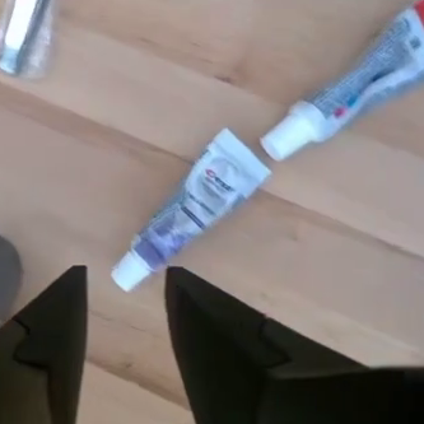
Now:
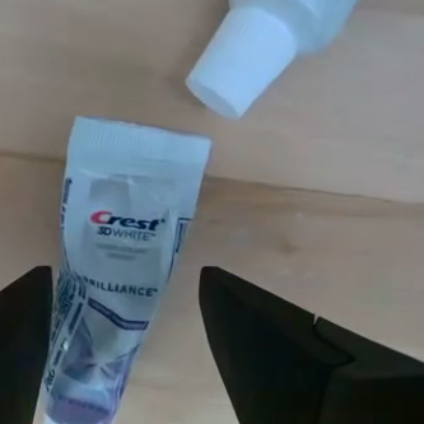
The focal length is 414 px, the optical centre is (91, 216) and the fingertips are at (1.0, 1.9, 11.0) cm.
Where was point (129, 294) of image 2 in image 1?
[204, 209]
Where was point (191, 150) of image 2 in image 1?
[259, 168]
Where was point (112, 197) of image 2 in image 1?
[220, 167]
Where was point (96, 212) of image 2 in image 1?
[209, 169]
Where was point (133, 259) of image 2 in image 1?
[213, 197]
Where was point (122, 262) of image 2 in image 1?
[208, 196]
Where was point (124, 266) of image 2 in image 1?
[208, 197]
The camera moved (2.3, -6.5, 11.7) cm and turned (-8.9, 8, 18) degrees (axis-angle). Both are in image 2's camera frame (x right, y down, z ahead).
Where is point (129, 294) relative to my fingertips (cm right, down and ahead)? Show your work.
In image 1: (204, 209)
Lens distortion: small
With the camera's turn undone = (204, 209) rotated by (8.9, -8, -18) degrees = (129, 120)
Shift in y = 120 - 294 = -174 px
Pixels from centre = 120 - 216 = -96 px
Depth = (focal length * move down - pixels from centre * move ahead) / shift = (414 * (-6.5) - (-96) * 11.7) / (-174) = (-2691 - (-1123.2)) / (-174) = -1567.8 / (-174) = 9.0 cm
Right of the camera = (x - centre x) * depth / focal length = (129 - 91) * 9.0 / 414 = 0.8 cm
Down from the camera = (y - centre y) * depth / focal length = (294 - 216) * 9.0 / 414 = 1.7 cm
From the fingertips = (right, down, depth) - fingertips = (0.8, 1.7, 9.0) - (1.0, 1.9, 11.0) = (-0.2, -0.2, -2.0) cm
Between the fingers? yes
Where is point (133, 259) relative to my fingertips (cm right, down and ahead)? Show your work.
In image 1: (213, 197)
Lens distortion: small
With the camera's turn undone = (213, 197) rotated by (8.9, -8, -18) degrees = (134, 106)
Shift in y = 106 - 259 = -153 px
Pixels from centre = 106 - 216 = -110 px
Depth = (focal length * move down - pixels from centre * move ahead) / shift = (414 * (-6.5) - (-110) * 11.7) / (-153) = (-2691 - (-1287)) / (-153) = -1404 / (-153) = 9.2 cm
Right of the camera = (x - centre x) * depth / focal length = (133 - 91) * 9.2 / 414 = 0.9 cm
Down from the camera = (y - centre y) * depth / focal length = (259 - 216) * 9.2 / 414 = 1.0 cm
From the fingertips = (right, down, depth) - fingertips = (0.9, 1.0, 9.2) - (1.0, 1.9, 11.0) = (-0.1, -0.9, -1.8) cm
Between the fingers? maybe
